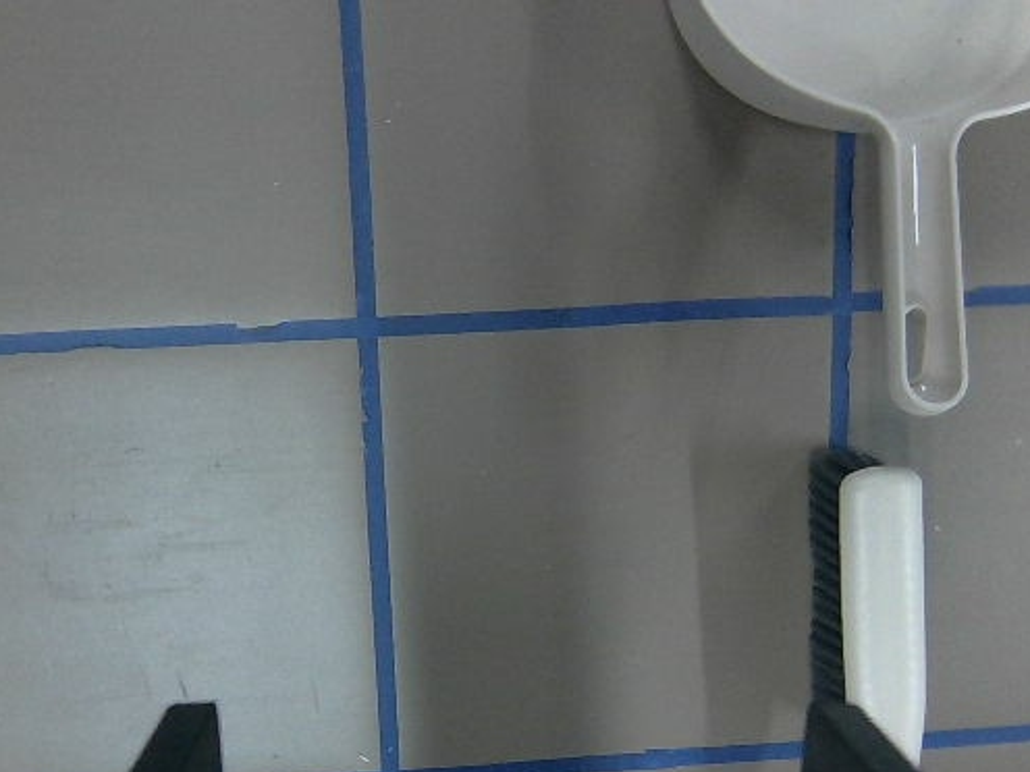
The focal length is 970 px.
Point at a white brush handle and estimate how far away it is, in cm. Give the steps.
Location: (883, 580)
Edge pixels: (841, 616), (922, 614)
Size in pixels = sqrt((922 - 841)^2 + (616 - 614)^2) = 81 px
Actual size ≈ 3.7 cm
Depth = focal length * actual size / size in pixels = 970 * 3.7 / 81 = 44.3 cm
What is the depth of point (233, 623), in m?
0.496
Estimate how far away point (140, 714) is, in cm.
50.1
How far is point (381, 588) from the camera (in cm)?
49.8
